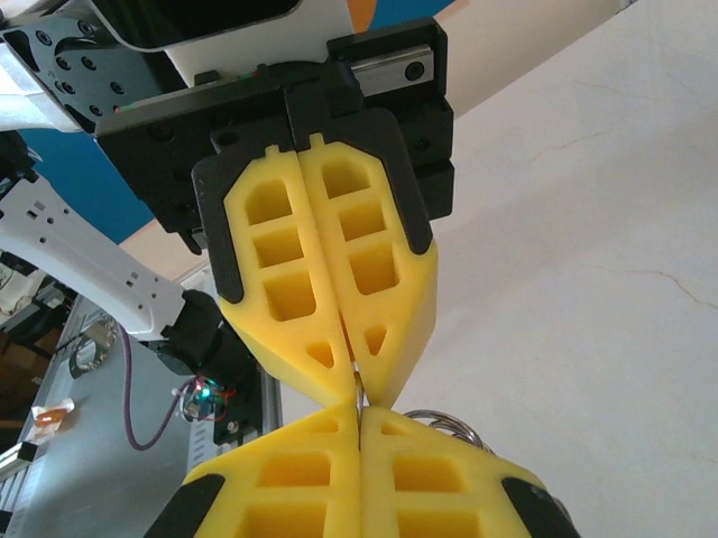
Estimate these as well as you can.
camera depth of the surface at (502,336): 42.5 cm
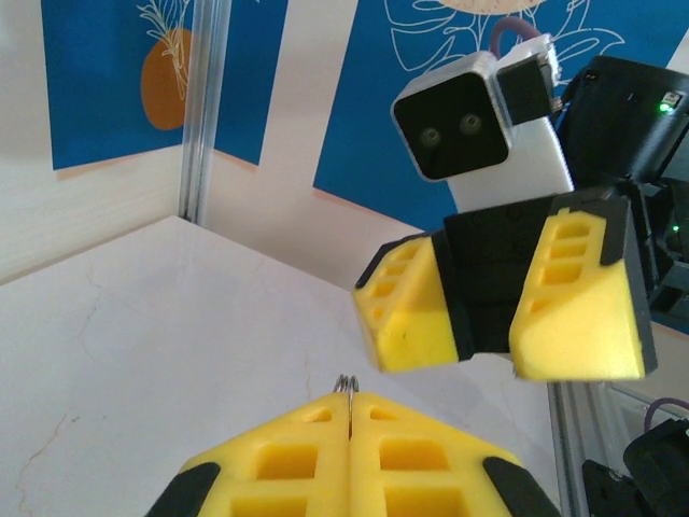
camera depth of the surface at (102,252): 63.5 cm
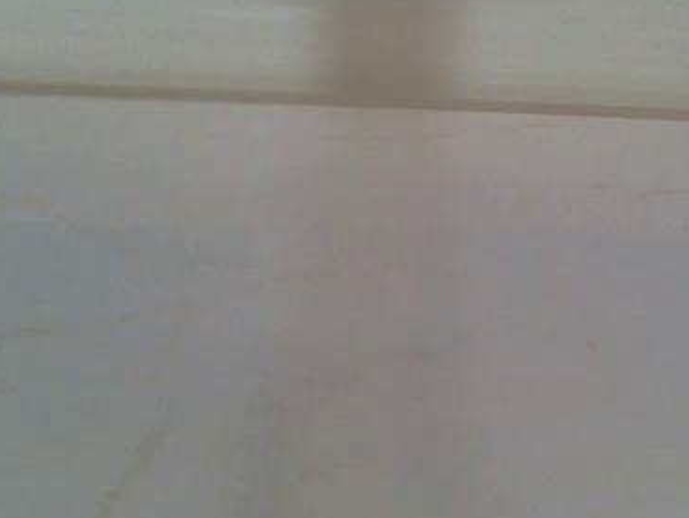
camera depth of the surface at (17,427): 30.1 cm
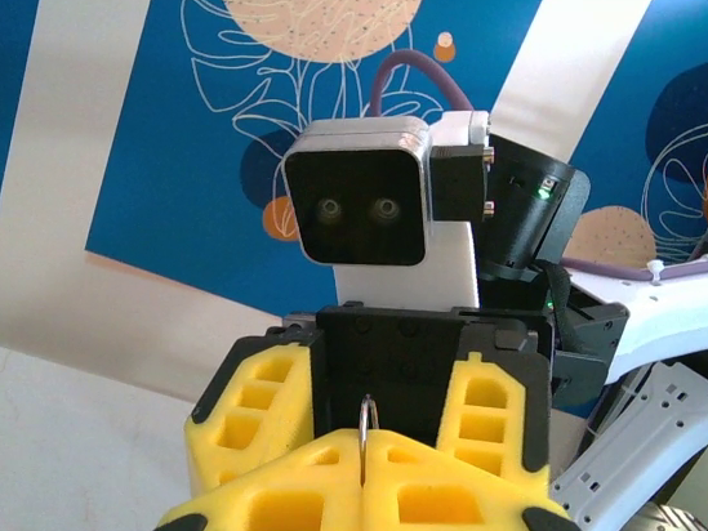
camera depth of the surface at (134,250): 65.4 cm
